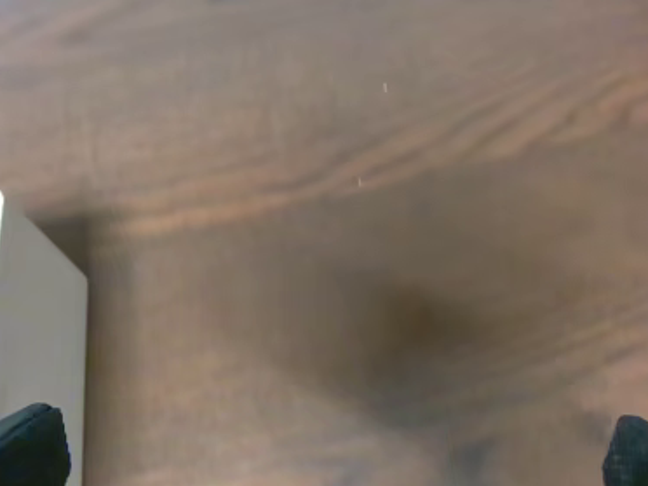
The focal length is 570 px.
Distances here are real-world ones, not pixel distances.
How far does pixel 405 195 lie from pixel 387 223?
0.03 meters

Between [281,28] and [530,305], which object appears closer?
[530,305]

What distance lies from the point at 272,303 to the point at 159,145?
0.17 metres

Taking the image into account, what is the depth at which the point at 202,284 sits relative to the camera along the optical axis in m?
0.37

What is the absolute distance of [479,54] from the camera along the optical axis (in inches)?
17.89

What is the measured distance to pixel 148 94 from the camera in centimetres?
46.8

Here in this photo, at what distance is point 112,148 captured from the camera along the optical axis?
442 millimetres

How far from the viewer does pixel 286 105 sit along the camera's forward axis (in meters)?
0.45

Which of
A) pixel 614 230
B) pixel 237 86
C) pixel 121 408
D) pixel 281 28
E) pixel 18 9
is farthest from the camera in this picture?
pixel 18 9

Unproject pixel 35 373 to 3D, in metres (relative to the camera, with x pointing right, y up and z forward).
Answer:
(-0.148, -0.067, 0.288)

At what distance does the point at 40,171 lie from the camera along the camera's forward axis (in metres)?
0.44

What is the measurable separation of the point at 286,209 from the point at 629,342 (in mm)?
230

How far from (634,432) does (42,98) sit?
1.674 feet

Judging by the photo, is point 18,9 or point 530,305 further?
point 18,9

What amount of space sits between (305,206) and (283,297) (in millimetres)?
70

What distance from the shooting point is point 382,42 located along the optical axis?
473 millimetres

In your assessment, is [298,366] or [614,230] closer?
[298,366]

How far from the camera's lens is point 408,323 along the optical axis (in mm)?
343

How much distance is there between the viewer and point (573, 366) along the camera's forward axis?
12.59 inches

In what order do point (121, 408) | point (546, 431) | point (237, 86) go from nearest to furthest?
1. point (546, 431)
2. point (121, 408)
3. point (237, 86)

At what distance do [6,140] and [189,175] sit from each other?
165 mm

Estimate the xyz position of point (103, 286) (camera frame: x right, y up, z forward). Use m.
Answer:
(-0.147, -0.029, 0.378)

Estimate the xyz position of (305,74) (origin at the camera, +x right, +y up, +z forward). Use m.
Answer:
(-0.015, 0.138, 0.463)
